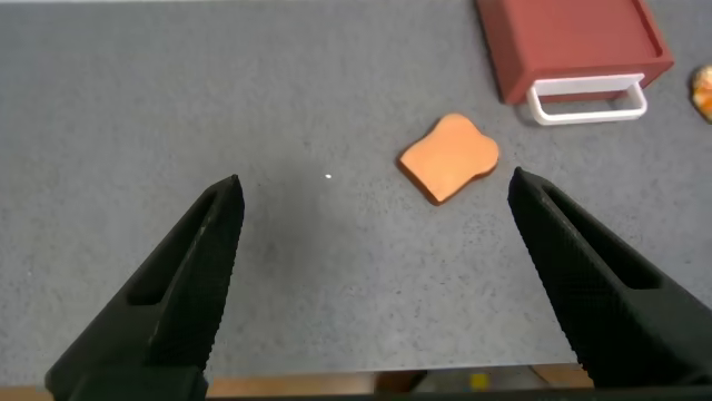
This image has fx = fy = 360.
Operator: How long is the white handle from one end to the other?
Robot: About 0.155 m, I think.
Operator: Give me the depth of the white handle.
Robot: Somewhere near 0.476 m.
